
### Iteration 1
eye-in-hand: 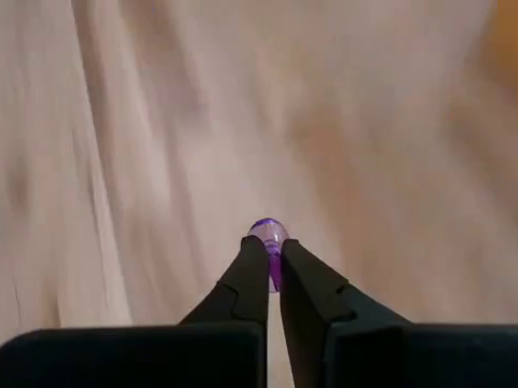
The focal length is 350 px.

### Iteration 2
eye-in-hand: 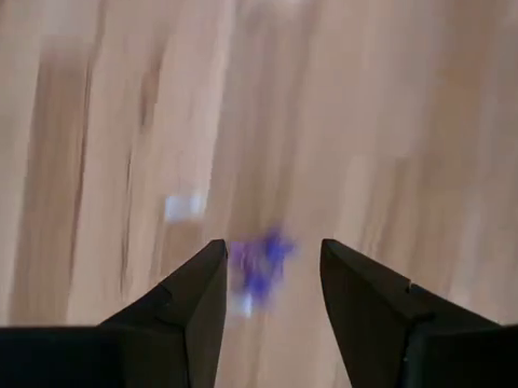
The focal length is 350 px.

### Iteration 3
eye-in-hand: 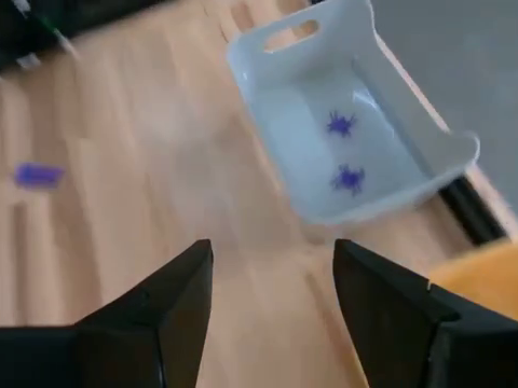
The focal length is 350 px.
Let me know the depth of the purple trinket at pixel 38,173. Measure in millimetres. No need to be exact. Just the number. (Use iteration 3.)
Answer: 376

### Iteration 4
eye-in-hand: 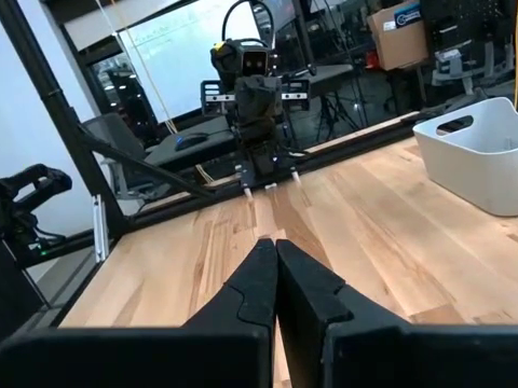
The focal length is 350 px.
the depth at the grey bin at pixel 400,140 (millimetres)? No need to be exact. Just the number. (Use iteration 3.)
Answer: 329
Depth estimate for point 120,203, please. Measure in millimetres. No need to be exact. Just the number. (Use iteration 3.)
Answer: 350
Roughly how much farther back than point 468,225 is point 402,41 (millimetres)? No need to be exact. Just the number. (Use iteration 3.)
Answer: 1150
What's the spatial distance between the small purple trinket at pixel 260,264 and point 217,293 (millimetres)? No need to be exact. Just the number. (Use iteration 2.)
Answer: 152
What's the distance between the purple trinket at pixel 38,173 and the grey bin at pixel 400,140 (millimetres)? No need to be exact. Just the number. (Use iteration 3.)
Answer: 381
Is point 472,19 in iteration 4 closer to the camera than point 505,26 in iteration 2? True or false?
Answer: False.
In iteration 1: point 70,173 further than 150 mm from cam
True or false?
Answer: True.
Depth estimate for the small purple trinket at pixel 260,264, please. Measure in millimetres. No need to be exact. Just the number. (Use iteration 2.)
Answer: 233
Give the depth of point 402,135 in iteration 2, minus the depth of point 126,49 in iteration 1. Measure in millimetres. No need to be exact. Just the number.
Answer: -79
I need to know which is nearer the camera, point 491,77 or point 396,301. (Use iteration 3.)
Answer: point 396,301
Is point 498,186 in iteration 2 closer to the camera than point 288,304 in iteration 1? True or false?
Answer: False.
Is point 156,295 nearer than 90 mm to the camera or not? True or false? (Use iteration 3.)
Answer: True.
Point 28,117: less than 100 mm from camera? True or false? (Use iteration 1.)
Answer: False.
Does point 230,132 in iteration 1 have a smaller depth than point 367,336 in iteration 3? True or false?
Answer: False.
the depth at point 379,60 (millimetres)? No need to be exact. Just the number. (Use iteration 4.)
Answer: 2438
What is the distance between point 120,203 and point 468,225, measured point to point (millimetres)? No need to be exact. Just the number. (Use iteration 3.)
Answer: 319
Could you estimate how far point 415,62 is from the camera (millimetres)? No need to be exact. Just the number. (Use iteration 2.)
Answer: 229
